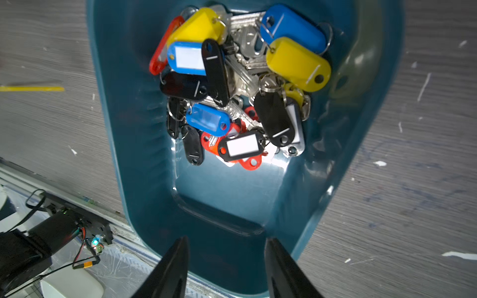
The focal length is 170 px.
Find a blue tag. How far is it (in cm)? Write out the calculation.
Position in the image: (282, 22)
Edges: (261, 22), (322, 33)
Span in the image = √((322 - 261)² + (33 - 22)²) = 62 px
Real span ≈ 4.1 cm
Depth = focal length × real span / span in the image = 170 × 4.1 / 62 = 11.2 cm
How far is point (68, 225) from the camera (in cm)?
34.3
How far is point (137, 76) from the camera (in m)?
0.136
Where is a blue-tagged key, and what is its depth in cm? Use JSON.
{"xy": [184, 53], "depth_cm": 12.7}
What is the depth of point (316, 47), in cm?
11.3
